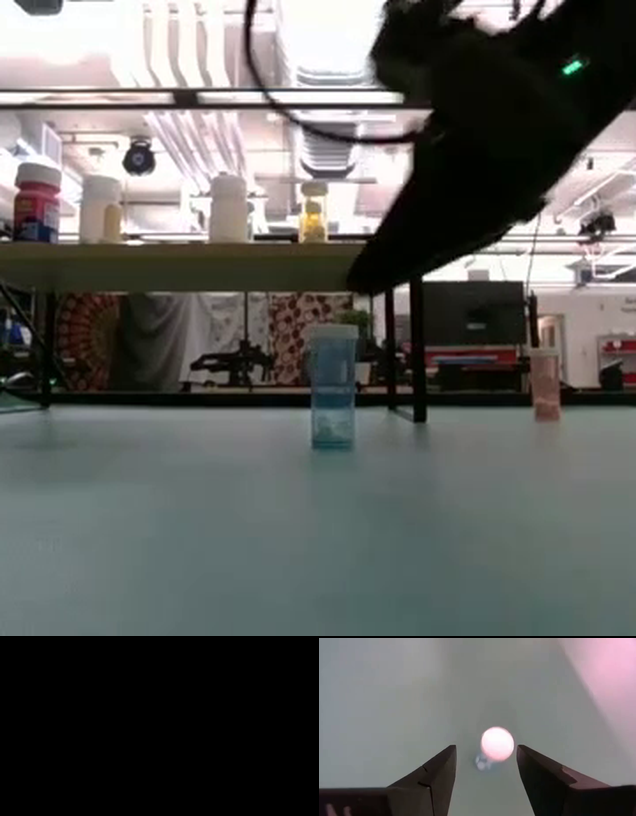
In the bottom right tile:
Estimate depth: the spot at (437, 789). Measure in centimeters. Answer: 6.5 centimeters
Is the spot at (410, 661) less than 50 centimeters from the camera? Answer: yes
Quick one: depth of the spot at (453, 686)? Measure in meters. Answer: 0.223 meters
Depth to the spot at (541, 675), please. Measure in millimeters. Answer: 256 millimeters
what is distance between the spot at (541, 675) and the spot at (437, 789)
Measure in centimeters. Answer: 24.7 centimeters
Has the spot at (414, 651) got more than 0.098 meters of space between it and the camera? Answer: yes
